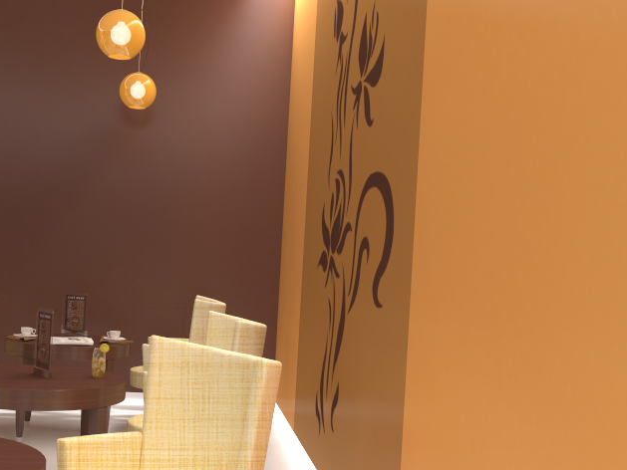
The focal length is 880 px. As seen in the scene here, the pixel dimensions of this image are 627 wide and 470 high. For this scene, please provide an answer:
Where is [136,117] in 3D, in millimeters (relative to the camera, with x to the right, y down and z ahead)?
(-1548, -1023, 7657)

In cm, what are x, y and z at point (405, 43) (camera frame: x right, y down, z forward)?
(36, -76, 360)

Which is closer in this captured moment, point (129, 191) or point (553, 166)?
point (553, 166)

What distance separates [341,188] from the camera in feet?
16.1

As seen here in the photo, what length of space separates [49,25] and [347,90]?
12.2ft

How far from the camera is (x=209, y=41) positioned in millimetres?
7787

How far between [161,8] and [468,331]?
589 centimetres

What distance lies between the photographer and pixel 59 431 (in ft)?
20.3

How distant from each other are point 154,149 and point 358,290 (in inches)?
155

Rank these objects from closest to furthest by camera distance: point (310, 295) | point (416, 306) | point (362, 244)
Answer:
point (416, 306), point (362, 244), point (310, 295)

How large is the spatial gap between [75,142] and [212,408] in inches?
198

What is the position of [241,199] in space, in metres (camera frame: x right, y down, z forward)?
(-0.64, -0.31, 7.80)

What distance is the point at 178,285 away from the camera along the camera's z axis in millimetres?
7690

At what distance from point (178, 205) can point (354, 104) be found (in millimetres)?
3381

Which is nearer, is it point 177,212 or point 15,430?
point 15,430

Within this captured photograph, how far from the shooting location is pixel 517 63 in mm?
2341

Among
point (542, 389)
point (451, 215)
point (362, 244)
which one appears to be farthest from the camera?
point (362, 244)

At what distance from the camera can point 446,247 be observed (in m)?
2.86

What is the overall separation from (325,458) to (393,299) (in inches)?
66.5

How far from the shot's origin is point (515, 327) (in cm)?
223

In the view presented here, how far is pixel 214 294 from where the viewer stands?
305 inches

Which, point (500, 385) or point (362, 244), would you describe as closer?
point (500, 385)

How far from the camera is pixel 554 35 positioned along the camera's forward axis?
83.3 inches
